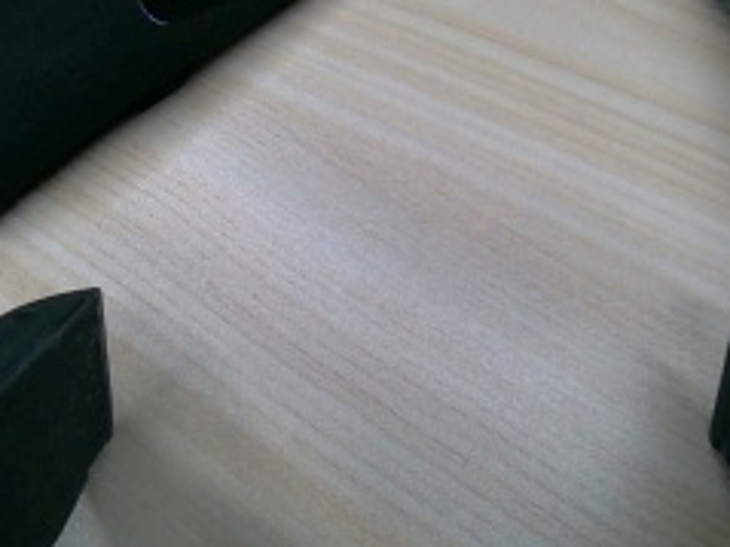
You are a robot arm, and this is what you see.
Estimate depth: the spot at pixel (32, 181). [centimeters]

11.7

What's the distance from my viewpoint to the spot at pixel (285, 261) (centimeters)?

11.2

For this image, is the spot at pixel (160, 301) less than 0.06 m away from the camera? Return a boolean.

false

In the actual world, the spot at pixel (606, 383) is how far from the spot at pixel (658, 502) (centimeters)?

1.8

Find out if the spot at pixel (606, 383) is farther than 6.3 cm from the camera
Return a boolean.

true

